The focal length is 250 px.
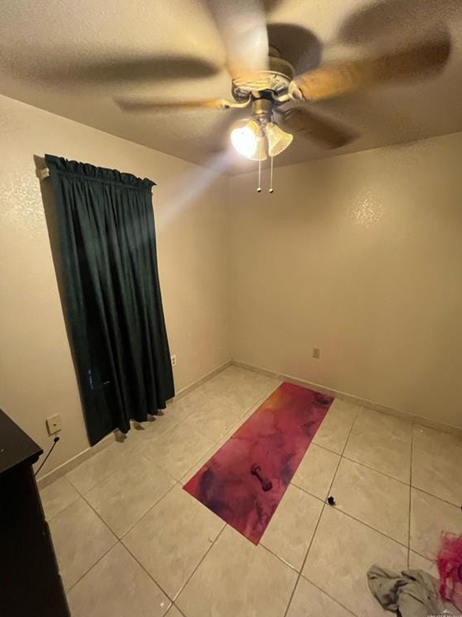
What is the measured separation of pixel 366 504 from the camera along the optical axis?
1438 millimetres

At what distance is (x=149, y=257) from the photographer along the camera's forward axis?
195cm

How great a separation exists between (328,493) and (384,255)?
69.2 inches

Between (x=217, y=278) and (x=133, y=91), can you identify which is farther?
(x=217, y=278)

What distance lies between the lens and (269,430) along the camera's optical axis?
203 cm

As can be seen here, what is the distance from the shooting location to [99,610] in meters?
1.03

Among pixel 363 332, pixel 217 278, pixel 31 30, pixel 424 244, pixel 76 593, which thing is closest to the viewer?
pixel 31 30

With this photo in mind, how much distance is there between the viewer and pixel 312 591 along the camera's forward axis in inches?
42.4

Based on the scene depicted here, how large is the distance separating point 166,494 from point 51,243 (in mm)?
1663

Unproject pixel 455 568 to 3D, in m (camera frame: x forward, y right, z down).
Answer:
(1.11, 1.01, 1.17)

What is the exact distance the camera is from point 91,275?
5.24 ft

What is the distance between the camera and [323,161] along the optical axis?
7.09 feet

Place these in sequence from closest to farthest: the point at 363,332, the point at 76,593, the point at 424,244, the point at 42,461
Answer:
the point at 76,593, the point at 42,461, the point at 424,244, the point at 363,332

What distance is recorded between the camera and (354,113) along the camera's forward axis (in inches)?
56.9

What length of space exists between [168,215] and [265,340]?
162cm

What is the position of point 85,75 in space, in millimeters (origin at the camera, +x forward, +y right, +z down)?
(1108, -629, -1011)

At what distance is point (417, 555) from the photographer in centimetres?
119

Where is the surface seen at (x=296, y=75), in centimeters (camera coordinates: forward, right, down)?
(111, 29, -102)

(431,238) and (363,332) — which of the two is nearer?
(431,238)

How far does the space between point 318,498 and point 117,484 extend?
125 centimetres

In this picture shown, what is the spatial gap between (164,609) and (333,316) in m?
2.16

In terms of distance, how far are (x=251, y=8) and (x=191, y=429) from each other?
235cm

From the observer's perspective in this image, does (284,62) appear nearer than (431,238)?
Yes
